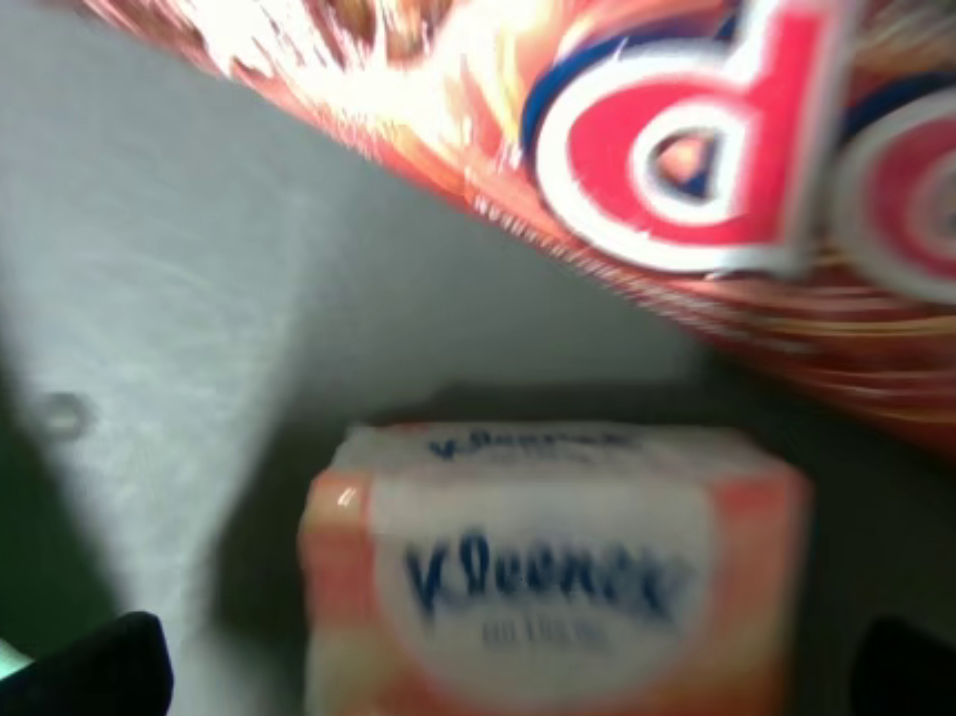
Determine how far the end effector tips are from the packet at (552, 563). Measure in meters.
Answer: Distance from the claw tips to the packet at (552, 563) is estimated at 0.028 m.
